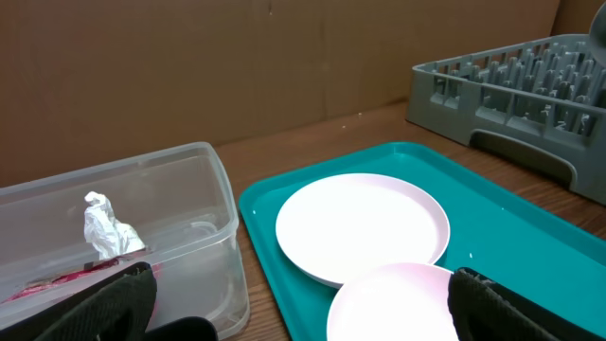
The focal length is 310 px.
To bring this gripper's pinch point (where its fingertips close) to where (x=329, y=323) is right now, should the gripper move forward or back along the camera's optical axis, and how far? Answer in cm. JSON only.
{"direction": "forward", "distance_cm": 11.6}

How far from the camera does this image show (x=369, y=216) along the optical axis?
0.37 m

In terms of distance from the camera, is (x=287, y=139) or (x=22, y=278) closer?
(x=22, y=278)

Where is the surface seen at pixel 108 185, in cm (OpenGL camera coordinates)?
(-21.5, -1.5, -33.6)

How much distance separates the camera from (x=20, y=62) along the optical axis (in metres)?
0.45

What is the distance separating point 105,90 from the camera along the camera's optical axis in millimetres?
501

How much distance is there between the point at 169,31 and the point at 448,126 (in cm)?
49.4

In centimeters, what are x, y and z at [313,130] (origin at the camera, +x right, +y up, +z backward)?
(2.1, 8.4, -63.0)

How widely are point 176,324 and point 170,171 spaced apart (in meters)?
0.18

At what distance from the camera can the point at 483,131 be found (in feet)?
1.55

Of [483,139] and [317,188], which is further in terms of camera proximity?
[483,139]

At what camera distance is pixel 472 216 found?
0.35 metres

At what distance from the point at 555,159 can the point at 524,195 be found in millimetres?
65

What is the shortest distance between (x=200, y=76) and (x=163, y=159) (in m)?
0.25

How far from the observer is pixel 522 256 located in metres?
0.30

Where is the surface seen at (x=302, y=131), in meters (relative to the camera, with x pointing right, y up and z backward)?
(-0.003, 0.082, -0.631)

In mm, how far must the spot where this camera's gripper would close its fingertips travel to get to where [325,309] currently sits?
200

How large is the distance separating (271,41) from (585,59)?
71.5 cm

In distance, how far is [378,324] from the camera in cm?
23.4

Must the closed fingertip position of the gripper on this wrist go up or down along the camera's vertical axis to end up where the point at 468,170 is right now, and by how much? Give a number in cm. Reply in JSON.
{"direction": "up", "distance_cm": 3.6}

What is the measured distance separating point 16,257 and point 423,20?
771 millimetres

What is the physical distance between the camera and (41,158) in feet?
1.70

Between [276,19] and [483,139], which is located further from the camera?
[276,19]

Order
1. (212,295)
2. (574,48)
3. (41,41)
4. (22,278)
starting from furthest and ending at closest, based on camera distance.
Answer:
(574,48), (41,41), (22,278), (212,295)

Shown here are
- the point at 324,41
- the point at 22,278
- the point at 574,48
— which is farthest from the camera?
the point at 574,48

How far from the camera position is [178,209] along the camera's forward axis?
1.249 feet

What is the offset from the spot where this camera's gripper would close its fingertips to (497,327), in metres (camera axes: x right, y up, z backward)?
(0.048, -0.004, 0.022)
